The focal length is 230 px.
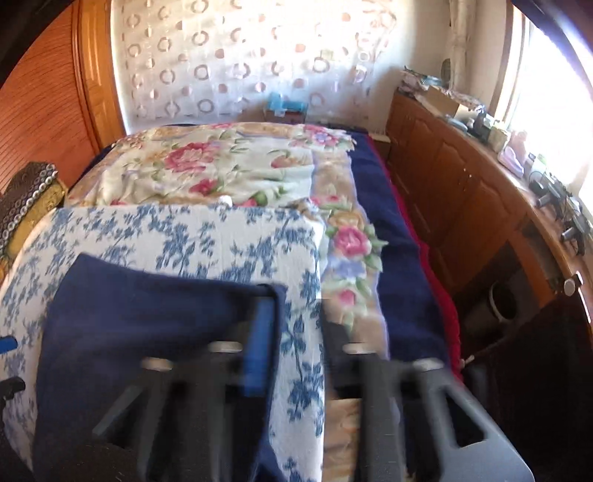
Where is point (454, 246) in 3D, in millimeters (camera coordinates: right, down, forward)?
(861, 3, 971)

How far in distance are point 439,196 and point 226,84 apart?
5.779ft

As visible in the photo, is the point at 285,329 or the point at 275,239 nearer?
the point at 285,329

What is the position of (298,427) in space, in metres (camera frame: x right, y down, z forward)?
(0.007, 0.140, 0.135)

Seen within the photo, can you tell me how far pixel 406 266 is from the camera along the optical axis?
57.6cm

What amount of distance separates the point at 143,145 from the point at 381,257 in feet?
4.168

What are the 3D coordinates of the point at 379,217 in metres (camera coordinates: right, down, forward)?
(0.287, -0.090, 0.693)

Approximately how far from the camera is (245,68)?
137.8cm

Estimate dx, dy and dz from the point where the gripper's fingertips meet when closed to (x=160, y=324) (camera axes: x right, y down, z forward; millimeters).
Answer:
(-96, 21, 12)

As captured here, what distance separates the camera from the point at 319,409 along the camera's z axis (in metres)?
0.145

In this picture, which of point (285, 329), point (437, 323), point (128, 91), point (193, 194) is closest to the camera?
point (285, 329)

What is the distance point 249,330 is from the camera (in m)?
0.096

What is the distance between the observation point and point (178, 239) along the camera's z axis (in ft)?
0.821

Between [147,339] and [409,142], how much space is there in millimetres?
1800

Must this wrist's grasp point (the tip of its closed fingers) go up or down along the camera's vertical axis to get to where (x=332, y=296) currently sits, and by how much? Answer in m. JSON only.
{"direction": "down", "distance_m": 0.079}

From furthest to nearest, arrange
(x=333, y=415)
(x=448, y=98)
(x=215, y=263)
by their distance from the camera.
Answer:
1. (x=448, y=98)
2. (x=333, y=415)
3. (x=215, y=263)

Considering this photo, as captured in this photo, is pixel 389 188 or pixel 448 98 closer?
pixel 389 188

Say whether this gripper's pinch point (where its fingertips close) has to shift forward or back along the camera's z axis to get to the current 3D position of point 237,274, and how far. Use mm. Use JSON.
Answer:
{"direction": "forward", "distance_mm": 96}

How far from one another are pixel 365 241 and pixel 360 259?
0.070 m

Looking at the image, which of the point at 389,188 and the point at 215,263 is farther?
the point at 389,188

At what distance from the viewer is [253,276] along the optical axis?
226 mm

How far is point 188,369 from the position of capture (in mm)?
67

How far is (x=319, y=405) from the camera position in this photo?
14.8 cm

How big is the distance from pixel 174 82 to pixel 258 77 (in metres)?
0.739

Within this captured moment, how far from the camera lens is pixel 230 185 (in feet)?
2.432

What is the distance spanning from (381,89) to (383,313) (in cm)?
184.5

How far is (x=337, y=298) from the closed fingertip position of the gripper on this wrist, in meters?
0.404
